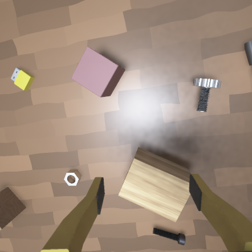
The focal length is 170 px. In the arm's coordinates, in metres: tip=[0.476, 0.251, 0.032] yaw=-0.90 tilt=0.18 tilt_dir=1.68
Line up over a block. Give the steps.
Block: at (157, 185)
Spot straight below the gripper: (151, 152)
Offset right in the image ≈ 0.008 m
Offset up in the image ≈ -0.024 m
Image right, in the arm's axes = (cos(yaw), sin(yaw)) = (cos(-0.90), sin(-0.90)) = (0.622, -0.783)
Image up, in the arm's axes = (-sin(yaw), cos(yaw)) = (0.783, 0.622)
Move = offset right × image right + offset up × image up = 0.008 × (0.622, -0.783) + (-0.024) × (0.783, 0.622) = (-0.014, -0.021) m
Goal = tip + move = (0.476, 0.251) + (-0.014, -0.021) = (0.462, 0.230) m
Length of the move = √((-0.014)² + (-0.021)²) = 0.025 m
Lined up to begin with (within 0.02 m)? 0.025 ≥ 0.02, so no
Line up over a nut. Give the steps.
Nut: at (71, 179)
Spot straight below the gripper: (151, 152)
Offset right in the image ≈ -0.116 m
Offset up in the image ≈ -0.043 m
Image right, in the arm's axes = (cos(yaw), sin(yaw)) = (cos(-0.90), sin(-0.90)) = (0.622, -0.783)
Image up, in the arm's axes = (-sin(yaw), cos(yaw)) = (0.783, 0.622)
Move = offset right × image right + offset up × image up = -0.116 × (0.622, -0.783) + (-0.043) × (0.783, 0.622) = (-0.106, 0.064) m
Goal = tip + move = (0.476, 0.251) + (-0.106, 0.064) = (0.370, 0.315) m
Length of the move = √((-0.106)² + 0.064²) = 0.124 m
Lined up to begin with (within 0.02 m)? 0.124 ≥ 0.02, so no
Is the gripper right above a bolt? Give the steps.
Bolt: at (205, 91)
Spot straight below the gripper: (151, 152)
Offset right in the image ≈ 0.063 m
Offset up in the image ≈ 0.079 m
Image right, in the arm's axes = (cos(yaw), sin(yaw)) = (cos(-0.90), sin(-0.90)) = (0.622, -0.783)
Image up, in the arm's axes = (-sin(yaw), cos(yaw)) = (0.783, 0.622)
Move = offset right × image right + offset up × image up = 0.063 × (0.622, -0.783) + 0.079 × (0.783, 0.622) = (0.101, 0.000) m
Goal = tip + move = (0.476, 0.251) + (0.101, 0.000) = (0.577, 0.251) m
Length of the move = √(0.101² + 0.000²) = 0.101 m
Lined up (within 0.02 m)? 0.101 ≥ 0.02, so no
